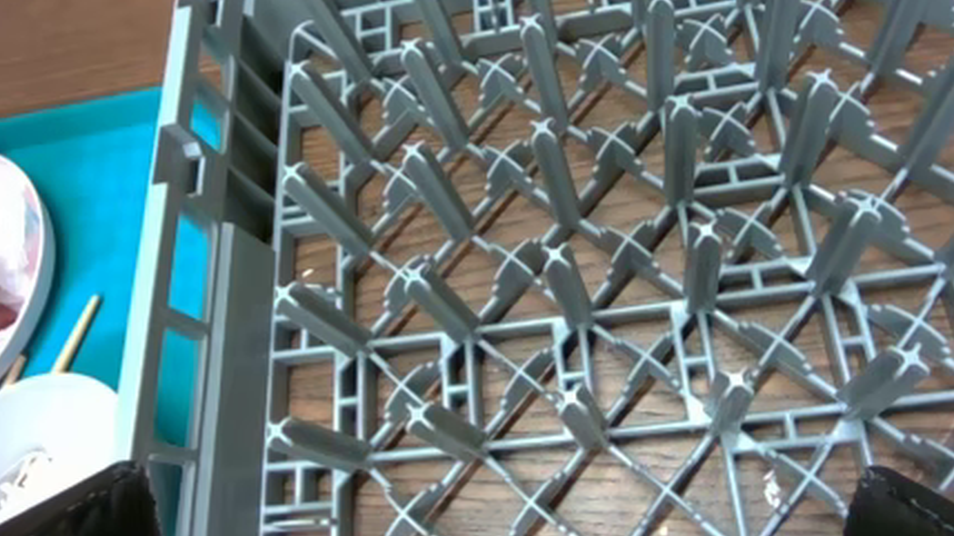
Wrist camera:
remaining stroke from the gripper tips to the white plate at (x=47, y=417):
21 centimeters.
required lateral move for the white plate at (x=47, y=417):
Left.
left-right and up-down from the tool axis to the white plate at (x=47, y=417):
22 centimeters left, 15 centimeters down.
